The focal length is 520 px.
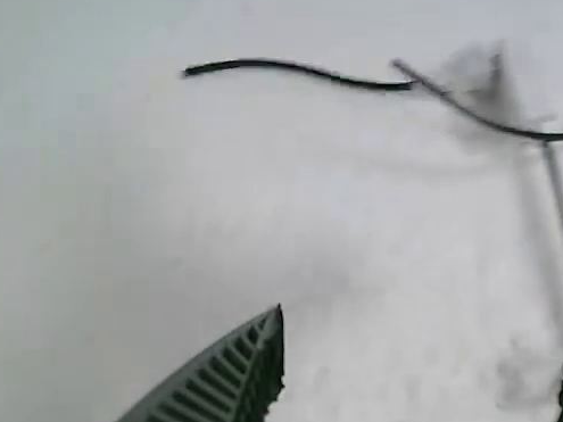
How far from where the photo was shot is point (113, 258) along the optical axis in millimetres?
234

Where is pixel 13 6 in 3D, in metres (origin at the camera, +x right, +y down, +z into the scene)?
(-0.150, -0.114, 0.296)

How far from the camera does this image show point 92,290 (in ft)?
0.753

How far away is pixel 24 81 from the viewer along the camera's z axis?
0.904ft

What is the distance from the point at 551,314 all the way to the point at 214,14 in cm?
22.4

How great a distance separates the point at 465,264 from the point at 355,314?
0.177 feet

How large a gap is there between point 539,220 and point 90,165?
0.695ft

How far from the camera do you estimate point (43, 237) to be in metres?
0.241

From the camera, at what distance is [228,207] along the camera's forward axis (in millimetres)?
239

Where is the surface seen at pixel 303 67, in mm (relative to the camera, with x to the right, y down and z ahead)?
(11, -73, 265)

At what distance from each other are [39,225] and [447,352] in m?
0.190

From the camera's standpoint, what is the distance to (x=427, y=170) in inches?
9.46

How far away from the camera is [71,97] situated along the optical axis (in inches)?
10.58

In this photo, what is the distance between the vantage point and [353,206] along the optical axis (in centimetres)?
23.5

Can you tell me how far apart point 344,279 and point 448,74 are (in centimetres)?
11.8

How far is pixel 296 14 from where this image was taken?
280 millimetres

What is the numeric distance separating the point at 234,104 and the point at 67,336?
13.1 cm

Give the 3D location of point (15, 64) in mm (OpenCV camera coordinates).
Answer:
(-141, -78, 281)
